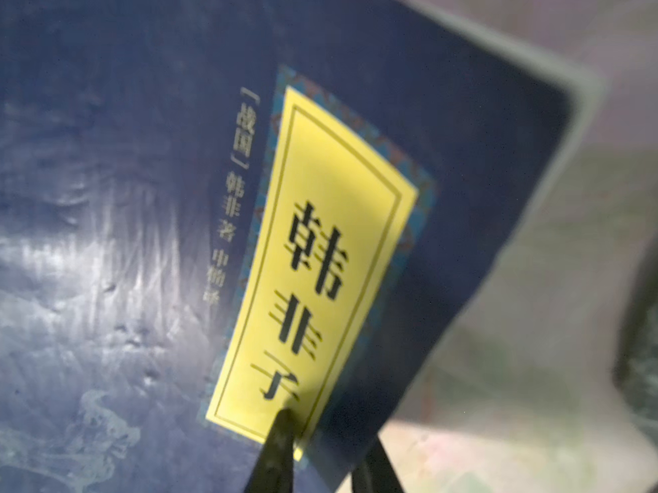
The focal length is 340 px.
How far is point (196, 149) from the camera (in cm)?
7.6
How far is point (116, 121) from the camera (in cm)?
7.5
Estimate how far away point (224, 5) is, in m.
0.068
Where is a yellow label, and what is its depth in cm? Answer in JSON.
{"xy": [340, 198], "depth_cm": 7.3}
